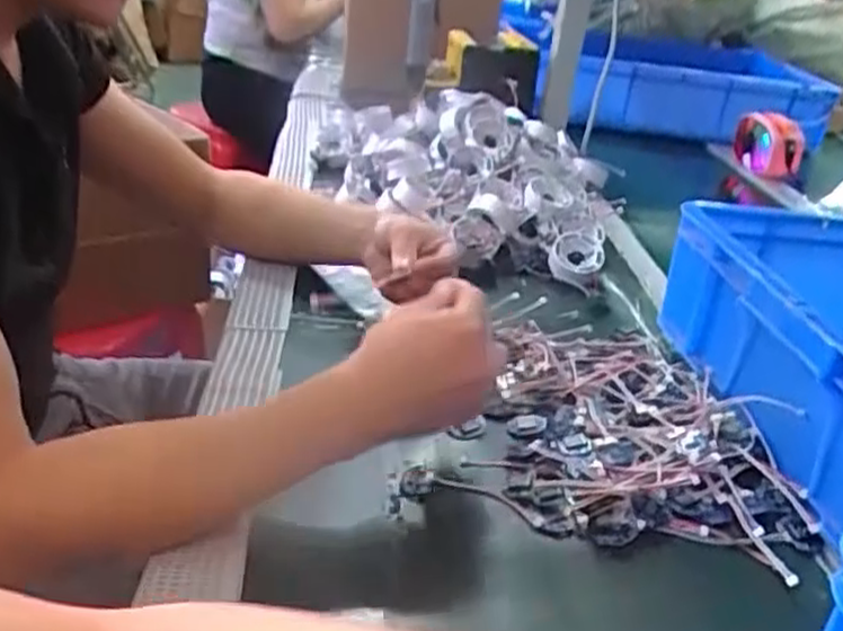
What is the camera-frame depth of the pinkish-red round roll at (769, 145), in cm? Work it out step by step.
Edges: (732, 145), (805, 145)
True size across the view: about 11.5 cm
Size in pixels = 805 - 732 = 73 px
Focal length: about 830 px
Depth = focal length * true size / size in pixels = 830 * 11.5 / 73 = 130.8 cm
